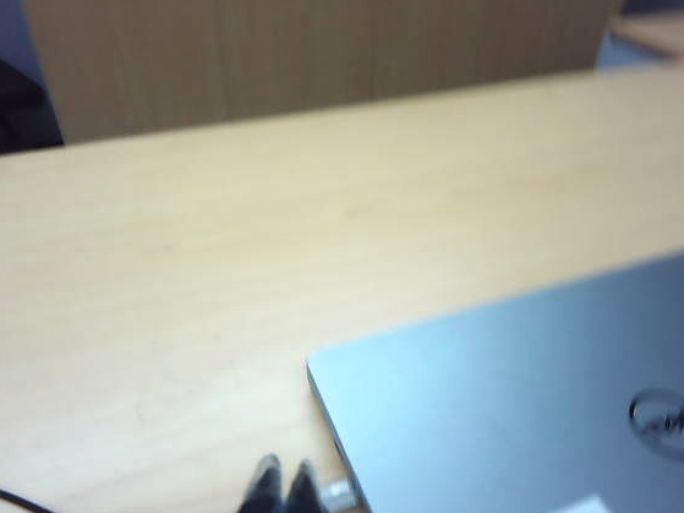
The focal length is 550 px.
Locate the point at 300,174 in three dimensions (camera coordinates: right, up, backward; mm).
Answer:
(-42, 83, -559)

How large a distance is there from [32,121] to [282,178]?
5.080 ft

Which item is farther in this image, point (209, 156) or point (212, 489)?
point (209, 156)

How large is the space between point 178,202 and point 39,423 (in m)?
0.245

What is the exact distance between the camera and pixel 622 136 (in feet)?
2.079

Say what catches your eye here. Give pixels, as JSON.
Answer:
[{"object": "cable", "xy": [18, 501]}]

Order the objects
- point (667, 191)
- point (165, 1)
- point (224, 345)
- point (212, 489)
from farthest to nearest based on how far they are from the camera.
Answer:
point (165, 1), point (667, 191), point (224, 345), point (212, 489)

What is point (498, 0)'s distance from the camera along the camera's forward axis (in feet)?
6.396

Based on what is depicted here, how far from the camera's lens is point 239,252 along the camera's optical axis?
449 mm

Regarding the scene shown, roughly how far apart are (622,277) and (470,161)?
9.16 inches

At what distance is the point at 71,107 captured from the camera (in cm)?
167.5

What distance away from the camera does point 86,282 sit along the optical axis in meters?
0.419

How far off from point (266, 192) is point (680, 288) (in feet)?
1.137

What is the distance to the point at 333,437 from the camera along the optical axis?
0.977 ft

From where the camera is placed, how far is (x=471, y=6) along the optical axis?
193.0cm

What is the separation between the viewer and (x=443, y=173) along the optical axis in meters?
0.563

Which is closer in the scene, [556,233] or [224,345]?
[224,345]

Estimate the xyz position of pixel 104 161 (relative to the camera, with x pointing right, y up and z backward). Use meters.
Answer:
(-0.247, 0.099, -0.580)
